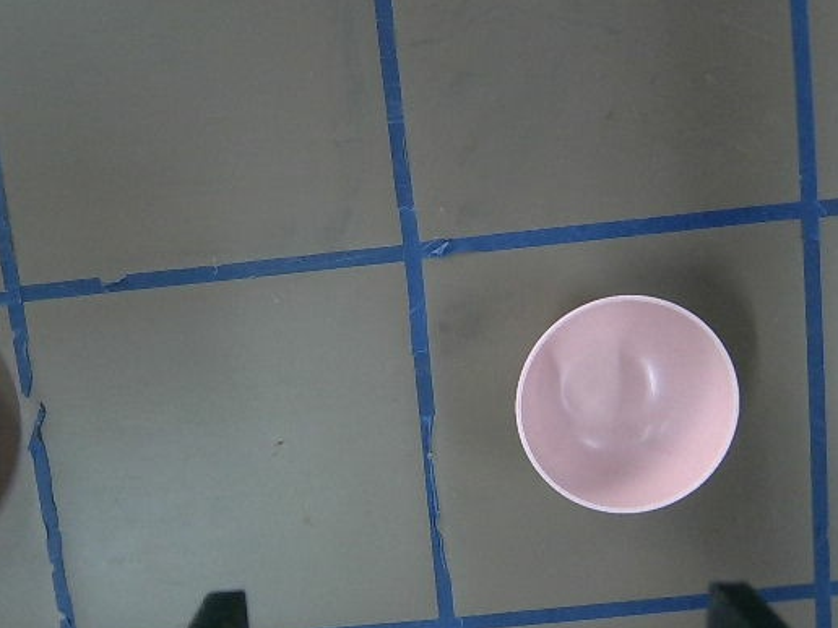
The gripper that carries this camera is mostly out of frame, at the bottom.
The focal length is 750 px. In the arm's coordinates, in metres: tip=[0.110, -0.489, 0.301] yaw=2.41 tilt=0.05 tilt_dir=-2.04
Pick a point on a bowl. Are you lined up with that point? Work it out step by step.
Bowl: pixel (629, 387)
Going straight down, the gripper lands at: (448, 400)
Offset right in the picture ~ 0.107 m
Offset up in the picture ~ 0.006 m
Picture right, in the arm's axes = (cos(yaw), sin(yaw)) = (cos(2.41), sin(2.41)) = (-0.744, 0.668)
Picture up, in the arm's axes = (-sin(yaw), cos(yaw)) = (-0.668, -0.744)
Move = offset right * picture right + offset up * picture up = 0.107 * (-0.744, 0.668) + 0.006 * (-0.668, -0.744) = (-0.084, 0.067) m
New position = tip + move = (0.110, -0.489) + (-0.084, 0.067) = (0.026, -0.422) m
Length of the move = sqrt((-0.084)**2 + 0.067**2) = 0.107 m
Lined up (within 0.02 m)? 0.107 >= 0.02, so no
